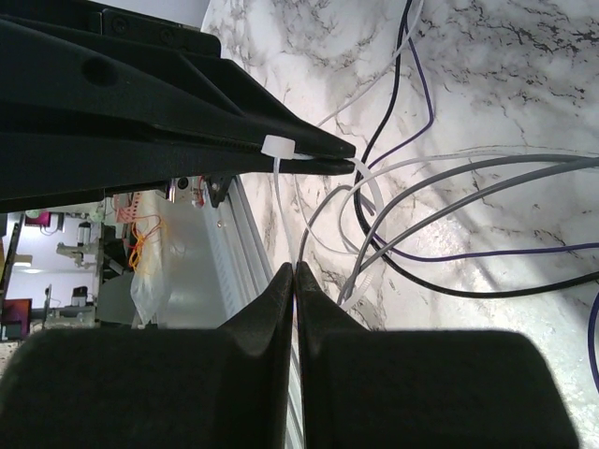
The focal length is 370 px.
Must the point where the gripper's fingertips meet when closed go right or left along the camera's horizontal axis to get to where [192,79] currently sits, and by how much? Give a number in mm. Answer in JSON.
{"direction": "left", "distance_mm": 34}

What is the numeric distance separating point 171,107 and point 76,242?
4.086m

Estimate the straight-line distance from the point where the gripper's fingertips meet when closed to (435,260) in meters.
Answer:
0.090

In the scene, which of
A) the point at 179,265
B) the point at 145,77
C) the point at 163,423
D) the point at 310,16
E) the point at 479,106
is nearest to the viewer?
the point at 163,423

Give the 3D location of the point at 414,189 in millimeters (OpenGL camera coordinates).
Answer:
(65, 21, -212)

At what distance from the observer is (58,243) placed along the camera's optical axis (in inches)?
137.87

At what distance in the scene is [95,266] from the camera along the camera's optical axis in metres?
3.429

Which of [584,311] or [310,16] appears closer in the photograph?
[584,311]

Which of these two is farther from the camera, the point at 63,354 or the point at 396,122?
the point at 396,122

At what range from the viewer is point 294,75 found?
34.7cm

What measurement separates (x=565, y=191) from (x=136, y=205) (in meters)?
0.984

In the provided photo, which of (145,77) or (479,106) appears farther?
(479,106)

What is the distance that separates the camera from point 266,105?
0.468ft

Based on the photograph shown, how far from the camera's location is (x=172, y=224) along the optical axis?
747 millimetres

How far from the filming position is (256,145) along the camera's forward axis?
0.117 metres

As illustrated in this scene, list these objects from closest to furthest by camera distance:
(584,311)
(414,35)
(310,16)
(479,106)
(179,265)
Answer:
(584,311) < (479,106) < (414,35) < (310,16) < (179,265)

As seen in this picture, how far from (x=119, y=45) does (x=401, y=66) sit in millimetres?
167

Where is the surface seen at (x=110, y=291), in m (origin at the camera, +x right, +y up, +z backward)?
(-1.016, -0.346, -1.948)

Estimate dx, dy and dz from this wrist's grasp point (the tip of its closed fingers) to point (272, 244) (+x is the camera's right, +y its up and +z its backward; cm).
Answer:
(-2.2, 0.0, -21.1)

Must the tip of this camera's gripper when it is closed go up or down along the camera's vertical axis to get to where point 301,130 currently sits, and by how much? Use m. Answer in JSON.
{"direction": "up", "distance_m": 0.049}

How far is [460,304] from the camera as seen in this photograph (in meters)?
0.181

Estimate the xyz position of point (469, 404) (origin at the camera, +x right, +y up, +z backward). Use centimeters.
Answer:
(1.3, -1.4, -2.9)

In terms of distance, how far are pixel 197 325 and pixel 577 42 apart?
21.22 inches

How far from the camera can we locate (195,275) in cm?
58.2

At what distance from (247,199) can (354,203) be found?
19.9cm

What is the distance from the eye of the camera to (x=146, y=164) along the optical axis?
0.112 metres

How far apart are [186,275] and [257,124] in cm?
55.4
